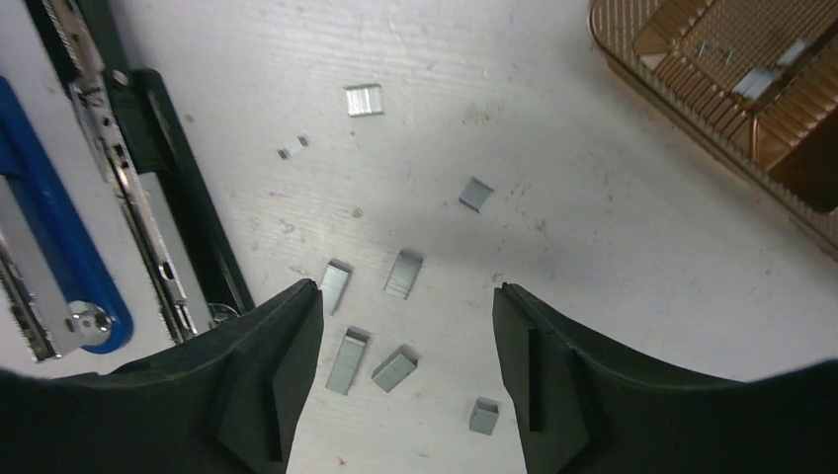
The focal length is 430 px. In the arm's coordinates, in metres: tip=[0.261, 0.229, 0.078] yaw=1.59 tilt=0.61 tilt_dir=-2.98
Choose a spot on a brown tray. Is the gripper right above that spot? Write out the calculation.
Brown tray: pixel (728, 61)
Where the gripper would land: (423, 235)
Offset right in the image ≈ 0.131 m
Offset up in the image ≈ 0.082 m
Image right, in the arm's axes = (cos(yaw), sin(yaw)) = (cos(1.59), sin(1.59)) = (-0.019, 1.000)
Image up, in the arm's axes = (-sin(yaw), cos(yaw)) = (-1.000, -0.019)
Move = offset right × image right + offset up × image up = 0.131 × (-0.019, 1.000) + 0.082 × (-1.000, -0.019) = (-0.084, 0.129) m
Target = tip + move = (0.261, 0.229) + (-0.084, 0.129) = (0.177, 0.358) m
Length of the move = √((-0.084)² + 0.129²) = 0.154 m
Lined up (within 0.02 m)? 0.154 ≥ 0.02, so no
